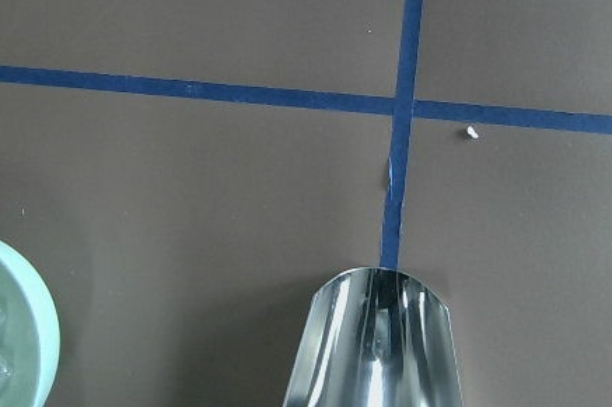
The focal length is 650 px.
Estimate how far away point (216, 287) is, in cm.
36.3
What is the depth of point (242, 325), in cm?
36.0
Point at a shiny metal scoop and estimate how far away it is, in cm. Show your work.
Location: (373, 399)
Edges: (293, 368), (455, 368)
Apparent size = 455 - 293 = 162 px
Real size ≈ 8.4 cm
Depth = focal length · real size / apparent size = 650 · 8.4 / 162 = 33.7 cm
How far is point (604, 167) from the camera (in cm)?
34.4
